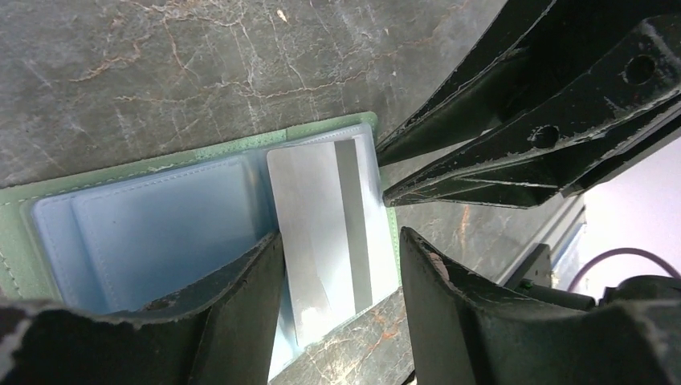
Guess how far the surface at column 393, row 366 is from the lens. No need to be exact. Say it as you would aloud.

Nine inches.

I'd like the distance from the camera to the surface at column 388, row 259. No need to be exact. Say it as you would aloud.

Eight inches.

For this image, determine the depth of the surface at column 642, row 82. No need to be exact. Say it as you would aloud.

Four inches.

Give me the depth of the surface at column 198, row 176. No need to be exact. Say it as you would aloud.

Five inches.

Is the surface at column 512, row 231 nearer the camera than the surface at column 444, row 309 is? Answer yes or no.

No.

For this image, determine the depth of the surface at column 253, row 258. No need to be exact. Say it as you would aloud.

Four inches.

